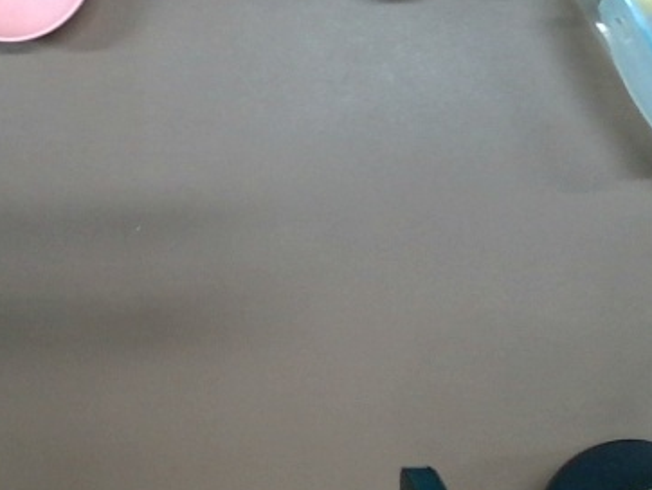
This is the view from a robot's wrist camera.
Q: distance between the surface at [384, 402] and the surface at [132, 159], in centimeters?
30.3 cm

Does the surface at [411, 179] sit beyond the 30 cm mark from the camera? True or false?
true

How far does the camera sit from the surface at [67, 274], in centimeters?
58.0 cm

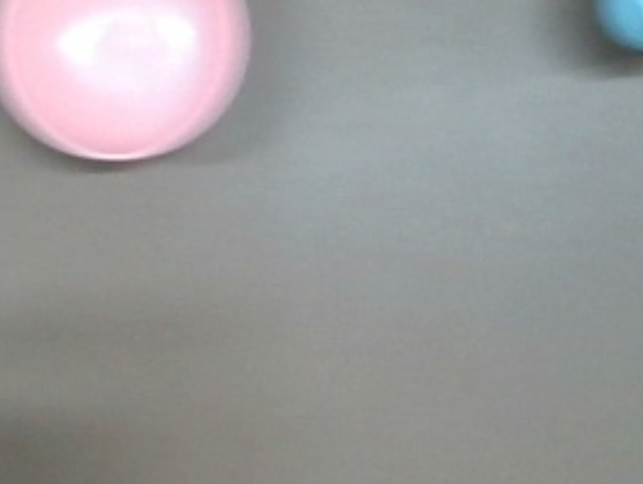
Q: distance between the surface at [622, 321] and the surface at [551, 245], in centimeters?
5.9 cm

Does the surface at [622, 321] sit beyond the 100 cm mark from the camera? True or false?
false

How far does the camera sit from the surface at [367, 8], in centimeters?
56.5 cm

